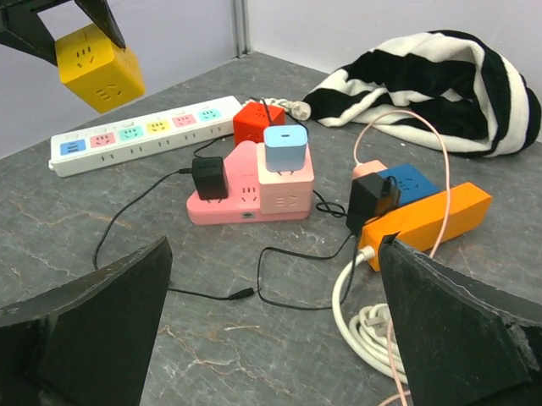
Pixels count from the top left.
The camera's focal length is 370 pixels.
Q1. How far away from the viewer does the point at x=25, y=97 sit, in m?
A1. 0.637m.

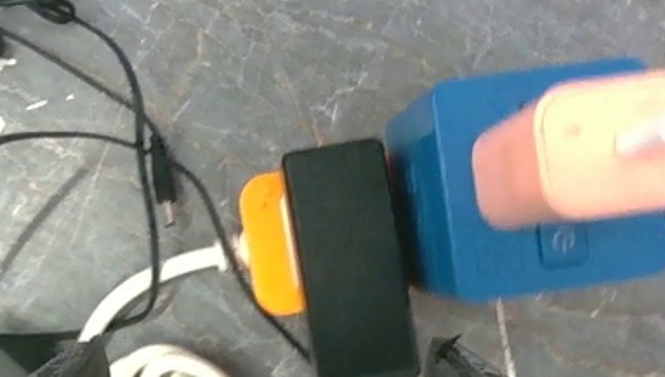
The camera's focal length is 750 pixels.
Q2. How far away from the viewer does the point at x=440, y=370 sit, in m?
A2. 0.134m.

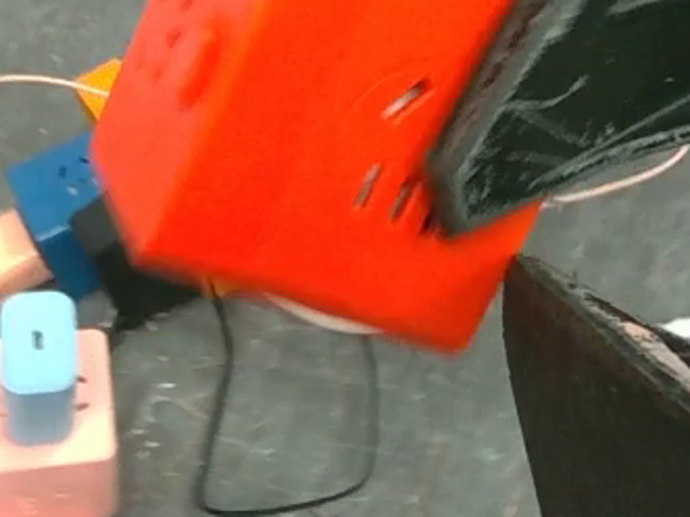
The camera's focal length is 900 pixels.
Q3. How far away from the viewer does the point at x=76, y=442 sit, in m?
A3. 0.345m.

